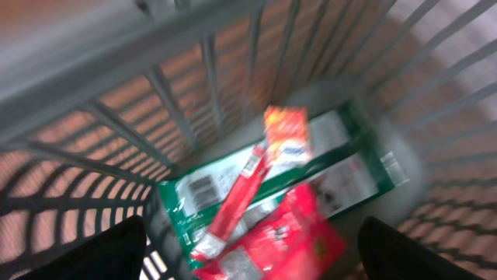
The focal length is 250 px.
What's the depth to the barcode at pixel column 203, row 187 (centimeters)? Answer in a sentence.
From where the picture was taken, the barcode at pixel column 203, row 187 is about 32.6 centimetres away.
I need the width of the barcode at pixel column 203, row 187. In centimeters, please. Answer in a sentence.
The real-world width of the barcode at pixel column 203, row 187 is close to 3.0 centimetres.
